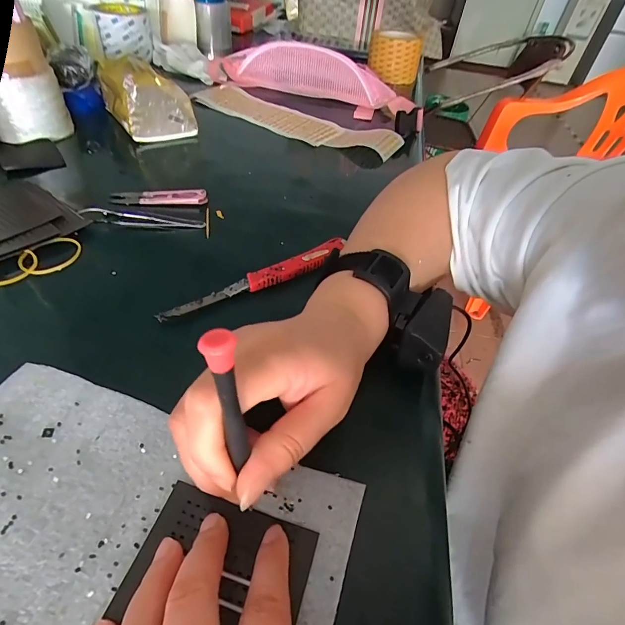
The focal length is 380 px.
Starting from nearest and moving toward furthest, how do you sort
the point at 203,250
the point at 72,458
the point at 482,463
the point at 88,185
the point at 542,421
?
the point at 72,458 < the point at 542,421 < the point at 482,463 < the point at 203,250 < the point at 88,185

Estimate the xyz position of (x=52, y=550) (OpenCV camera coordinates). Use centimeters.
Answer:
(-12.4, 11.4, 18.0)

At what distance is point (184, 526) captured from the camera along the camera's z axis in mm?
193

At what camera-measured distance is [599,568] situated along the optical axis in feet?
0.574

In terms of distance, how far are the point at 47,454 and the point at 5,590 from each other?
0.064 meters

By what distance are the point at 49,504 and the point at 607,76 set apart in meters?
1.685

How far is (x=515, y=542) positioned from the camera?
213 mm

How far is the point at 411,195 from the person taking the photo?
306 mm

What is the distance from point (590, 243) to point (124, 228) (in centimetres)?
38.2

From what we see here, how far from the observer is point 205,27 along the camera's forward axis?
81.5cm

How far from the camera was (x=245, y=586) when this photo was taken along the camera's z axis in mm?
177

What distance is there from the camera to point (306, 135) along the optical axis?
1.841ft

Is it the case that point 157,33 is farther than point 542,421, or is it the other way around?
point 157,33

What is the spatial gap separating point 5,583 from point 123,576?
0.164ft

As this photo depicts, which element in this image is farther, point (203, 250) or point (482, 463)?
point (203, 250)

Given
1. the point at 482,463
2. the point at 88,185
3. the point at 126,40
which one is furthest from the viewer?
the point at 126,40

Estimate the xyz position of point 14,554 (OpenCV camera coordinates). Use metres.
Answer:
(-0.140, 0.113, 0.176)

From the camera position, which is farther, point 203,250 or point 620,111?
point 620,111

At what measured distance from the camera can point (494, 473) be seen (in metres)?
0.269

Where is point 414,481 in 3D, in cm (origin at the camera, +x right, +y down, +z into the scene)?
(7.1, 11.8, 26.1)

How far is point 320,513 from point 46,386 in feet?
0.611

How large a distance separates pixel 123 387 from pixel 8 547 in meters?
0.207

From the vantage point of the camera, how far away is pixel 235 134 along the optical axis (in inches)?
21.63
